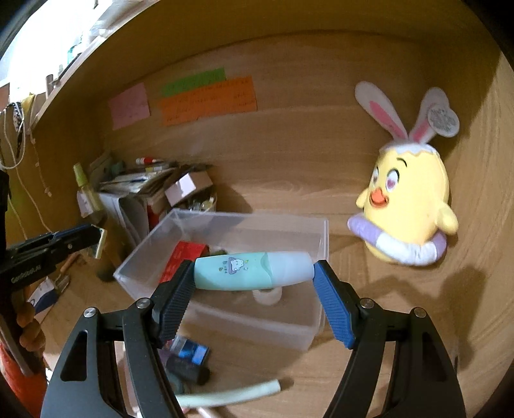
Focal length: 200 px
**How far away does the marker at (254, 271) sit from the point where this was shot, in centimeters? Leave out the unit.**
10.9

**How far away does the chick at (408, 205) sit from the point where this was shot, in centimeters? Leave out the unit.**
18.6

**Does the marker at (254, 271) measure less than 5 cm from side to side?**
yes

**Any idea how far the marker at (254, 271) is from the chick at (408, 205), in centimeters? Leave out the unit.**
20.7

